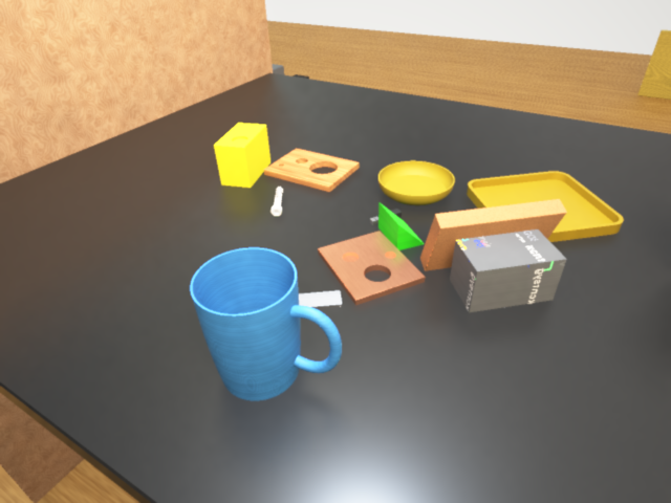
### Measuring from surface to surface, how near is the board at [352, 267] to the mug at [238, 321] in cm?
9

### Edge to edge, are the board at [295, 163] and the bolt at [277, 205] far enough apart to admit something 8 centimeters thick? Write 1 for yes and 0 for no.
0

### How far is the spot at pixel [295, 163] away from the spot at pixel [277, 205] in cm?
15

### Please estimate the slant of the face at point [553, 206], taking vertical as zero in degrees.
70

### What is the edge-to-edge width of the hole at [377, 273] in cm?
3

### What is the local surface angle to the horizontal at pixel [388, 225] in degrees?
90

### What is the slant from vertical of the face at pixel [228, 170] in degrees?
0

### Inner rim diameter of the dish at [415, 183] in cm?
11

